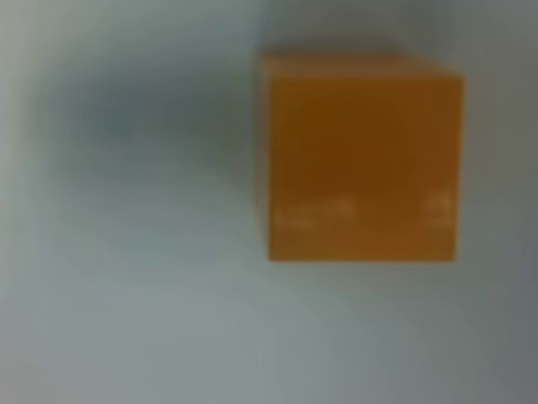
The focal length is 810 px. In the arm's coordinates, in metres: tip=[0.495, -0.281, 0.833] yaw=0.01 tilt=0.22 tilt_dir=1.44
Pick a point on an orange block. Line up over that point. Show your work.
Orange block: at (357, 130)
Going straight down, the gripper lands at: (220, 205)
Gap right in the picture ≈ 0.026 m
Gap up in the picture ≈ 0.024 m
Picture right, in the arm's axes = (cos(yaw), sin(yaw)) = (cos(0.01), sin(0.01)) = (1.000, 0.010)
Picture up, in the arm's axes = (-sin(yaw), cos(yaw)) = (-0.010, 1.000)
Move = gap right * picture right + gap up * picture up = 0.026 * (1.000, 0.010) + 0.024 * (-0.010, 1.000) = (0.026, 0.024) m
Goal = tip + move = (0.495, -0.281) + (0.026, 0.024) = (0.521, -0.257) m
Distance to move = sqrt(0.026^2 + 0.024^2) = 0.035 m
Lined up to begin with (within 0.02 m)? 0.035 >= 0.02, so no
